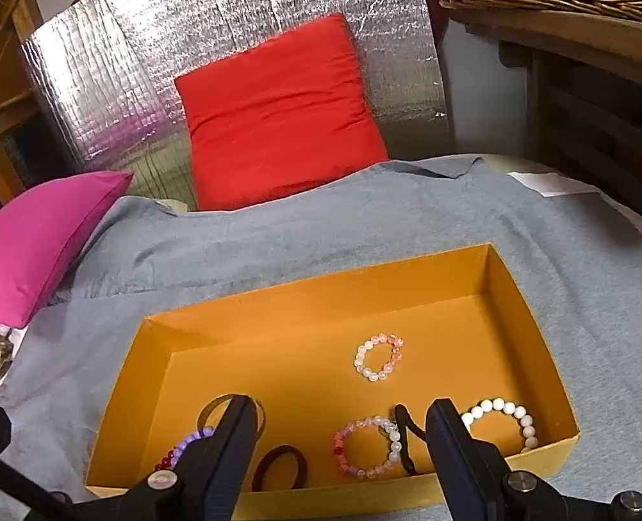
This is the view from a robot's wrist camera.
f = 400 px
depth to the spot at 521,298 - 280 mm.
the orange cardboard box at pixel 319,298 depth (from camera) - 376 mm.
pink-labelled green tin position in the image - Not in view.
